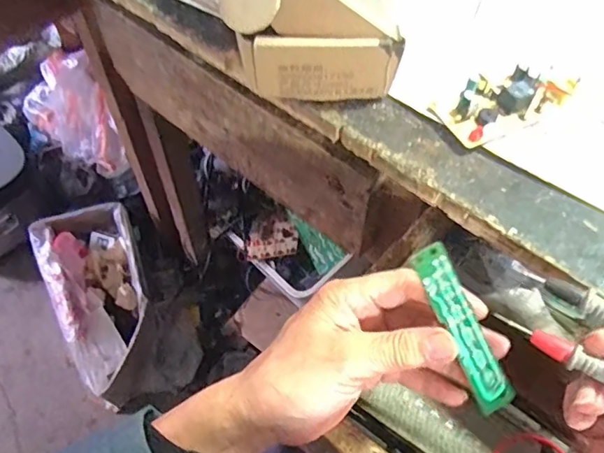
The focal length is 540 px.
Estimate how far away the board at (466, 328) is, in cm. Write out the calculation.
Opposite edges: (422, 248), (504, 408)
Physical size ≈ 10.0 cm
Size in the image = √((504 - 422)² + (408 - 248)²) = 180 px
Distance = focal length × physical size / size in the image = 540 × 10.0 / 180 = 30.0 cm
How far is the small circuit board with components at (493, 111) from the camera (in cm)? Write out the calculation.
Opposite edges: (451, 132), (579, 78)
Physical size ≈ 10.0 cm
Size in the image = √((579 - 451)² + (132 - 78)²) = 139 px
Distance = focal length × physical size / size in the image = 540 × 10.0 / 139 = 38.8 cm
